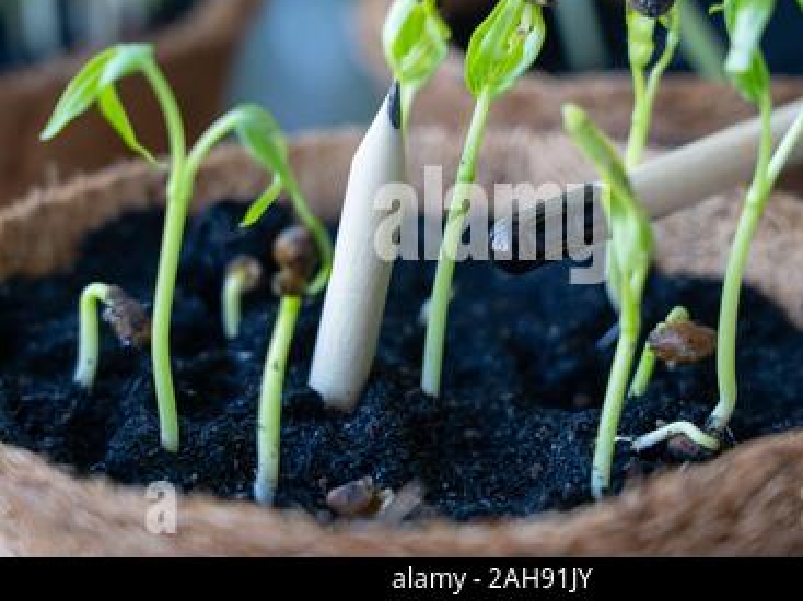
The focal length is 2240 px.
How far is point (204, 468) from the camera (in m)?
0.287
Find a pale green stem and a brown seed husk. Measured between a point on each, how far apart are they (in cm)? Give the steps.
Pale green stem: pixel (736, 276), depth ~ 28.0 cm
Brown seed husk: pixel (683, 342), depth ~ 28.5 cm
Offset in the image plane ~ 1.0 cm
Depth offset = 28.5 - 28.0 = 0.5 cm
Distance = sqrt(offset in the image plane**2 + depth offset**2) = sqrt(1.0**2 + 0.5**2) = 1.1 cm
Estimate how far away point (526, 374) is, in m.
0.327
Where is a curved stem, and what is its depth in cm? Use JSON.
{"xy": [167, 256], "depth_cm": 27.8}
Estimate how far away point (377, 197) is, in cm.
28.4
